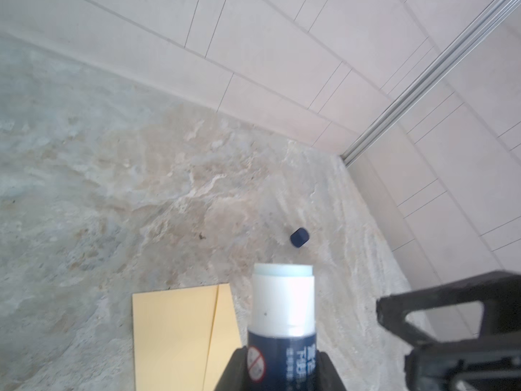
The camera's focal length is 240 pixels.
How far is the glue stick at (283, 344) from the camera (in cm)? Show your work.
Physical size ≈ 2.3 cm
Opposite edges: (247, 344), (315, 344)
Size in pixels = 315 − 247 = 68 px
Distance from the camera = focal length × physical size / size in pixels = 240 × 2.3 / 68 = 8.1 cm
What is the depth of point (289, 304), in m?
0.080
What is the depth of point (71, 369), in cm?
19.5
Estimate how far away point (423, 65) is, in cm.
61.2
